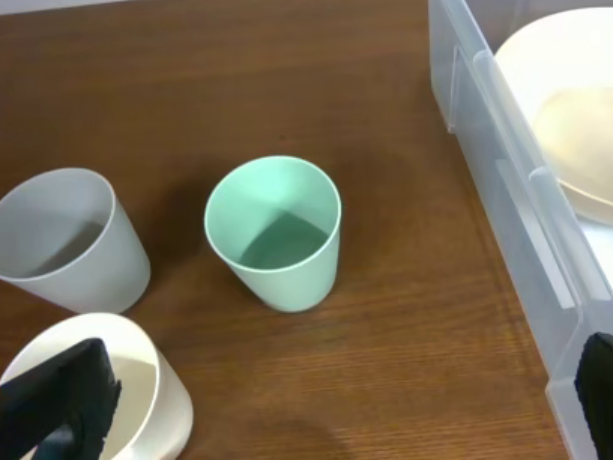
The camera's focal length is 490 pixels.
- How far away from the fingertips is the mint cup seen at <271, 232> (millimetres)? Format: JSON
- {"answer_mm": 250}
